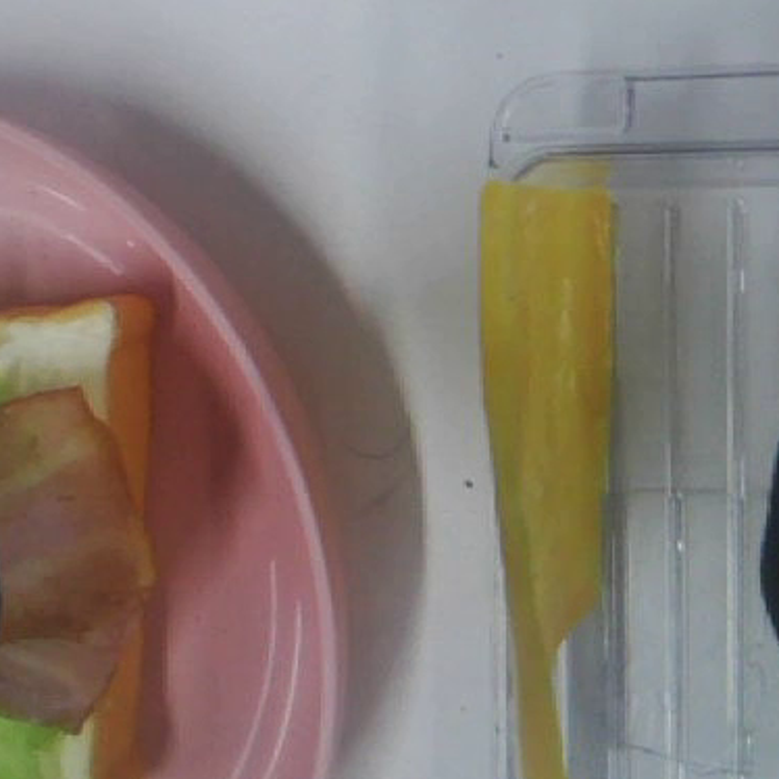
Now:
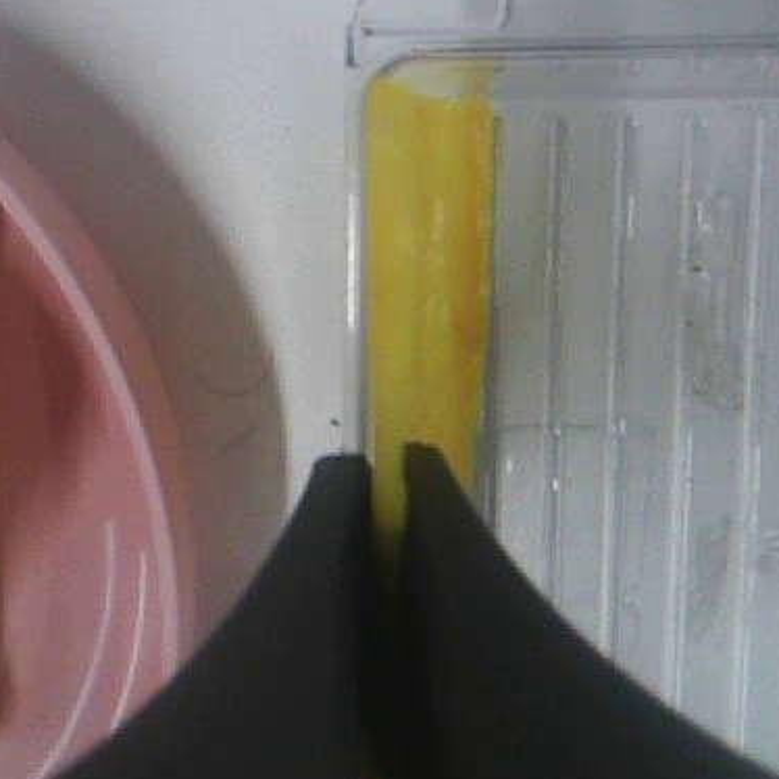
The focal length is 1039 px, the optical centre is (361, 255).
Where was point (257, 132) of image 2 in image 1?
[398, 221]
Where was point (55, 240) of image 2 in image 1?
[228, 317]
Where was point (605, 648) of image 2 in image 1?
[732, 706]
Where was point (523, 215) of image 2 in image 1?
[643, 294]
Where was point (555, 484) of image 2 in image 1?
[679, 545]
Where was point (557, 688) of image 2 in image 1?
on the gripper
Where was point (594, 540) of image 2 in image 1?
[717, 599]
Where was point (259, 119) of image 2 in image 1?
[400, 210]
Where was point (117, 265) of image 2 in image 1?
[272, 341]
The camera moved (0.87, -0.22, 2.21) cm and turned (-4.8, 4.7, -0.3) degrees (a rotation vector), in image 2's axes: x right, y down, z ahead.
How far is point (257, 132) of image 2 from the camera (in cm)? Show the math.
Match in image 1: (398, 221)
Lens distortion: small
With the camera's turn undone = (398, 221) rotated by (4.8, -4.7, 0.3) degrees = (313, 133)
Disparity in x = 313 - 257 = 56 px
Pixels from centre = 313 - 361 = -48 px
Depth = (focal length * move right - pixels from centre * move ahead) / disparity = (1039 * 0.87 - (-48) * 2.21) / 56 = (903.93 - (-106.08)) / 56 = 1010.01 / 56 = 18.0 cm
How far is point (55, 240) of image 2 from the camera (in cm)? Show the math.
Match in image 1: (228, 317)
Lens distortion: small
With the camera's turn undone = (228, 317) rotated by (4.8, -4.7, 0.3) degrees = (140, 229)
Disparity in x = 140 - 55 = 85 px
Pixels from centre = 140 - 361 = -221 px
Depth = (focal length * move right - pixels from centre * move ahead) / disparity = (1039 * 0.87 - (-221) * 2.21) / 85 = (903.93 - (-488.41)) / 85 = 1392.34 / 85 = 16.4 cm
